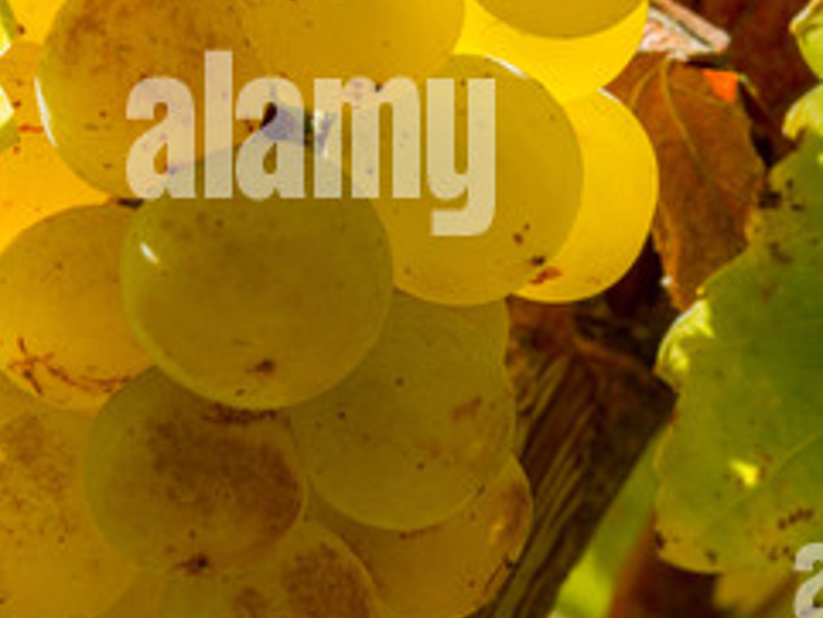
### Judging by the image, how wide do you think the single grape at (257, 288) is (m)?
About 0.016 meters, judging by the image.

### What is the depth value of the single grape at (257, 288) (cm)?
17.5 centimeters from the camera.

